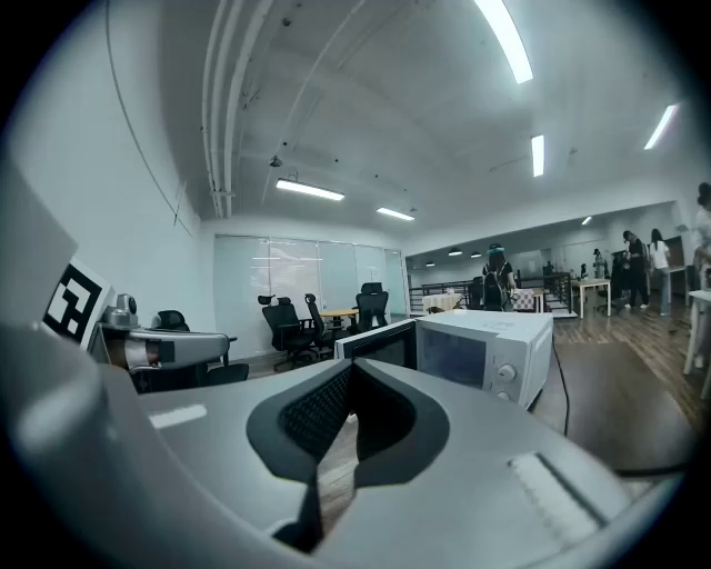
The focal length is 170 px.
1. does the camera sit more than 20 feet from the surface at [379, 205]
Nope
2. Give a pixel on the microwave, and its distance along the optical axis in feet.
[490, 346], 1.2 feet
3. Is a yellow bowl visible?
Nope
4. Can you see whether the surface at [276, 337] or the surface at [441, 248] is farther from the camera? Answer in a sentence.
In terms of distance to the camera, between the surface at [276, 337] and the surface at [441, 248] the larger belongs to the surface at [441, 248].
